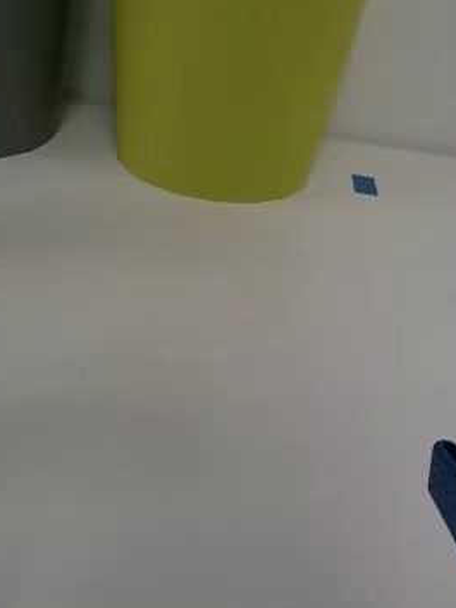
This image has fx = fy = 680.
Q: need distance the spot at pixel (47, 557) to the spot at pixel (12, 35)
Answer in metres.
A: 0.35m
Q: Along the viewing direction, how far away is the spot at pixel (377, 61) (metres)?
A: 0.59m
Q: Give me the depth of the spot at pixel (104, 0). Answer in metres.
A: 0.56m
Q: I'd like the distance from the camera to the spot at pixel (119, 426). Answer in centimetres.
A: 29cm
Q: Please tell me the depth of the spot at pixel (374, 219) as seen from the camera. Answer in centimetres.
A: 50cm
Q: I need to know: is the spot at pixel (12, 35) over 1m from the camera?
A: no
